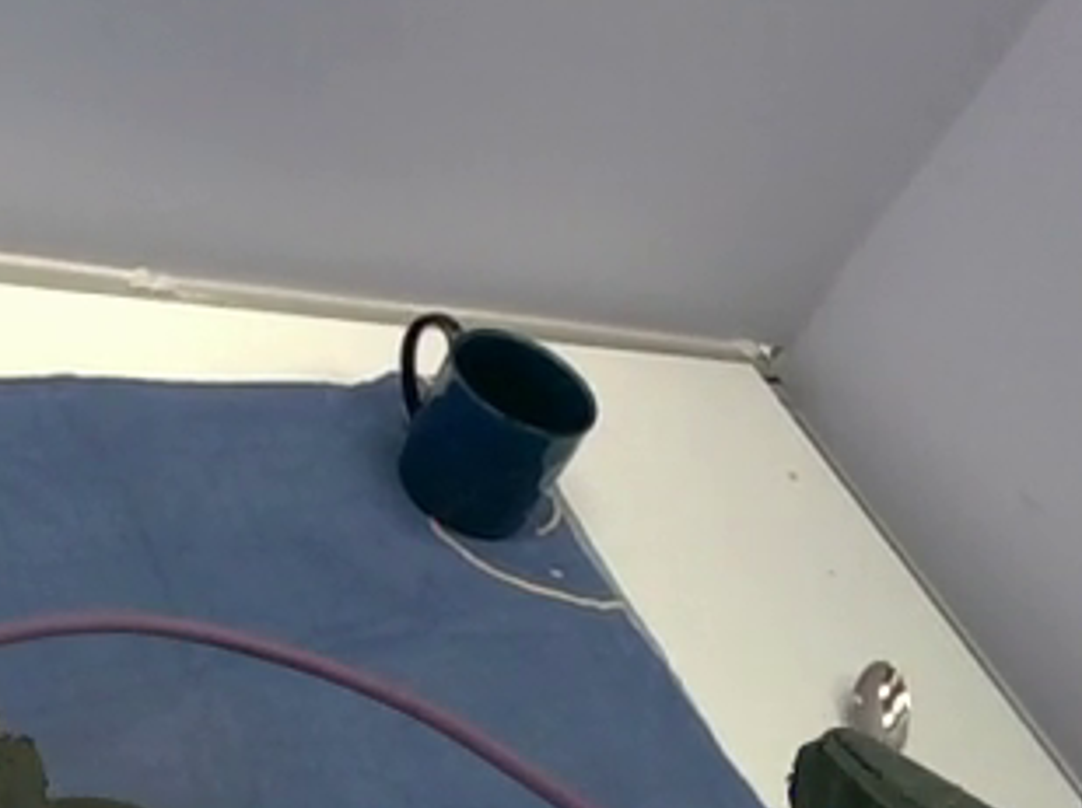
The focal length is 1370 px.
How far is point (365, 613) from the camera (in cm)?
67.9
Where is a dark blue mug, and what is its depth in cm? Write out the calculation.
Position in the image: (505, 414)
Edges: (460, 534), (510, 334)
Size in the image = √((510 − 460)² + (534 − 334)²) = 206 px
True size ≈ 11.7 cm
Distance = focal length × true size / size in the image = 1370 × 11.7 / 206 = 77.8 cm
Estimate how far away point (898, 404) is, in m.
1.052
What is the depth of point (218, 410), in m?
0.736
